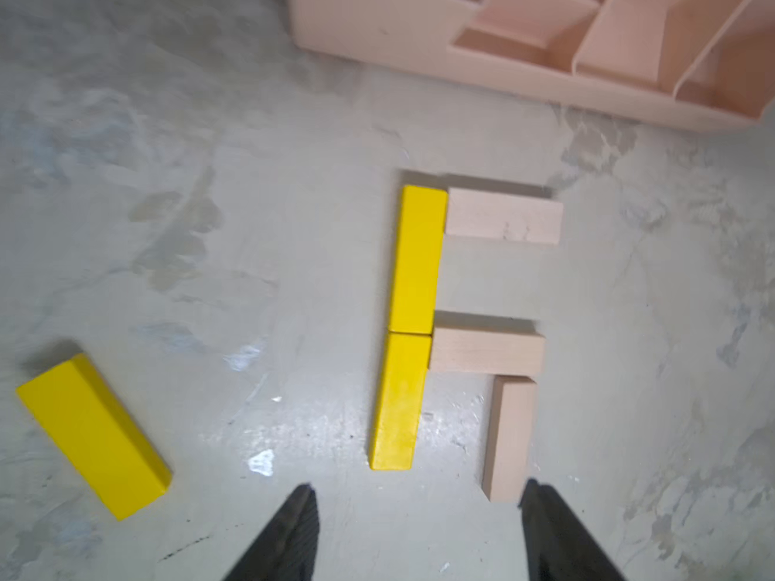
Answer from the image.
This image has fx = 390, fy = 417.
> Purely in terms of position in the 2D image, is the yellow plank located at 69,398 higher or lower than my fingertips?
The yellow plank located at 69,398 is higher in the 2D image.
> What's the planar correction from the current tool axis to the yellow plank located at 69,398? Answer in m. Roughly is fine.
The sideways and vertical offset from the gripper's axis to the yellow plank located at 69,398 is 0.20 meters left and 0.06 meters down.
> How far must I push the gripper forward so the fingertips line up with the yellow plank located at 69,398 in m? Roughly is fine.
The yellow plank located at 69,398 is 0.10 meters ahead.
